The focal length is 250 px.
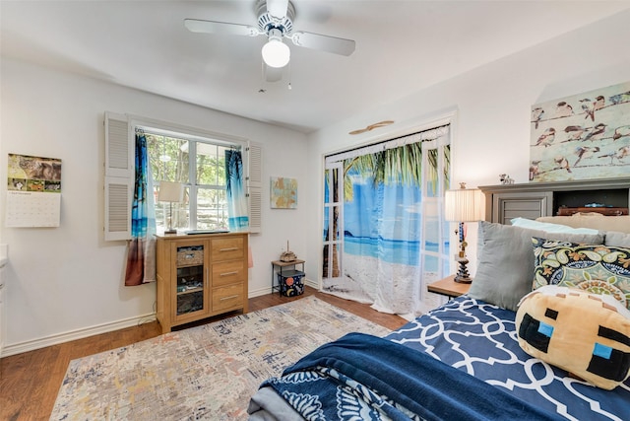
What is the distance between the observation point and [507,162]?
207 centimetres

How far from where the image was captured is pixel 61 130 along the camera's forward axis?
2344 millimetres

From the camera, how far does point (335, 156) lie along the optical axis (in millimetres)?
3779

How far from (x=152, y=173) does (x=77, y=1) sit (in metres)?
1.57

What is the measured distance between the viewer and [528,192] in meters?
1.85

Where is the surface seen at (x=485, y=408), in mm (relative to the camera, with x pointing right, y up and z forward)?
(435, -504, 644)

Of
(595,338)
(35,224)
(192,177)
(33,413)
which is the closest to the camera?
(595,338)

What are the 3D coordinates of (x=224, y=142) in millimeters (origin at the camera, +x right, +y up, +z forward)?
(-1185, 894, 3324)

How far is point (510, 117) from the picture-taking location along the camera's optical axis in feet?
6.73

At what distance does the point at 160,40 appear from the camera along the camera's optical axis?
75.0 inches

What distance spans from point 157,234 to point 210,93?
1644 millimetres

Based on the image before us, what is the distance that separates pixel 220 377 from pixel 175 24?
99.3 inches

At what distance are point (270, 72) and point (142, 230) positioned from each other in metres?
2.11

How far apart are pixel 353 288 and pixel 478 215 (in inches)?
79.8

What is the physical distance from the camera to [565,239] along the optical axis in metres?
1.27

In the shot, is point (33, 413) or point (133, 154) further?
point (133, 154)

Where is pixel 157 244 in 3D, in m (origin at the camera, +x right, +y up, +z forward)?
(-1.70, -0.36, 2.71)

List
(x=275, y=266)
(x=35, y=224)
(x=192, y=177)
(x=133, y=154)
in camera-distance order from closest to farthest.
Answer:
1. (x=35, y=224)
2. (x=133, y=154)
3. (x=192, y=177)
4. (x=275, y=266)

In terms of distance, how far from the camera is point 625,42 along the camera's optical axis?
1.60 m

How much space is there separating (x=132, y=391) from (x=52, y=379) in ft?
2.28

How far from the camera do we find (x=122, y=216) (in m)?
2.58

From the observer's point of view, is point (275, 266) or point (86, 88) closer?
point (86, 88)
